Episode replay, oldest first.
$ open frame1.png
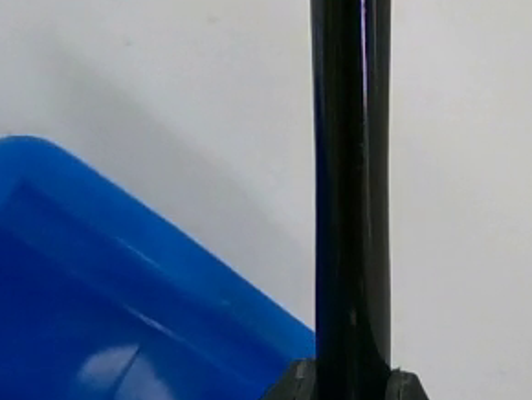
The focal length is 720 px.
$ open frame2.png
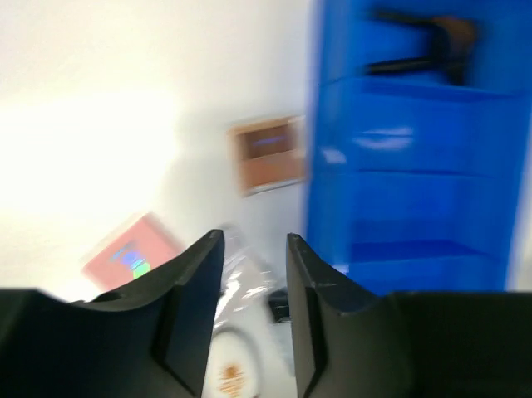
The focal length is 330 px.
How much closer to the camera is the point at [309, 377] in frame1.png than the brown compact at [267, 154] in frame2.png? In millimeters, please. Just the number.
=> 181
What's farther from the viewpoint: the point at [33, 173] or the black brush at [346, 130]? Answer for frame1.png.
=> point at [33, 173]
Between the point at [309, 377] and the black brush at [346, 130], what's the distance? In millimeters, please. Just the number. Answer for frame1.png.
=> 50
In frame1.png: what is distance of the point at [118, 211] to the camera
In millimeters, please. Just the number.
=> 173
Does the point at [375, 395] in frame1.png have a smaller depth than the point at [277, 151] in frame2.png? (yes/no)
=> Yes.
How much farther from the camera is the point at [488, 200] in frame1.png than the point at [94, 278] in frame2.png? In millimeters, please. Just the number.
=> 98
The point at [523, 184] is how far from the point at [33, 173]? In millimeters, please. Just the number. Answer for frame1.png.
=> 321
